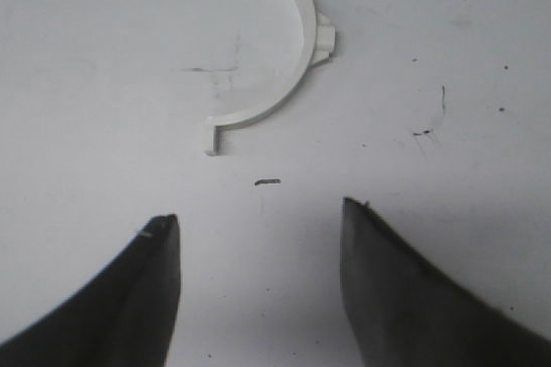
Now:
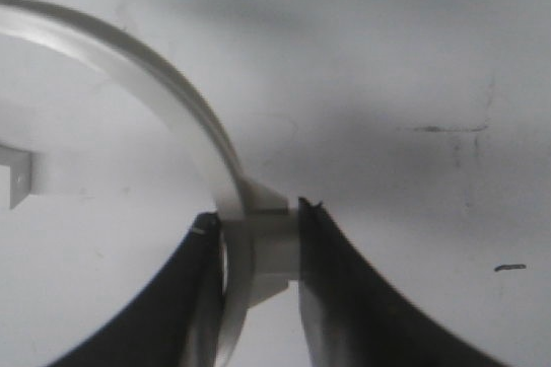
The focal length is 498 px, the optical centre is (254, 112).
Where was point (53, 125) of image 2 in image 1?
out of view
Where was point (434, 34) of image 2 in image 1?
[195, 4]
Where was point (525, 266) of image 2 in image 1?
[279, 180]
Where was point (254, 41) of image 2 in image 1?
[67, 8]
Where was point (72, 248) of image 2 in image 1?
out of view
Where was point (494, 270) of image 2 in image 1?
[254, 184]
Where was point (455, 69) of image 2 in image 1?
[211, 26]
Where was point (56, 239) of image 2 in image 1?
out of view
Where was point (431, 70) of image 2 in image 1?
[194, 27]
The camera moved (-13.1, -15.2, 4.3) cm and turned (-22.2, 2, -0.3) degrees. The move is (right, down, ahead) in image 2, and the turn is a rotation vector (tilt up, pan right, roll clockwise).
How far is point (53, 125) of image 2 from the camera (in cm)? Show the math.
In image 1: out of view, so can't triangulate
Estimated depth ~ 23.3 cm
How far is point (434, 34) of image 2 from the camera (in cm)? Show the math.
In image 1: (195, 4)
Lens distortion: small
Corrected for the turn = (195, 4) rotated by (22.2, -2, 0.3) degrees = (166, -231)
Disparity in x = 166 - 434 = -268 px
Pixels from centre = 166 - 254 = -88 px
Depth = (focal length * move right - pixels from centre * move ahead) / disparity = (498 * (-13.1) - (-88) * 4.3) / (-268) = (-6523.8 - (-378.4)) / (-268) = -6145.4 / (-268) = 22.9 cm
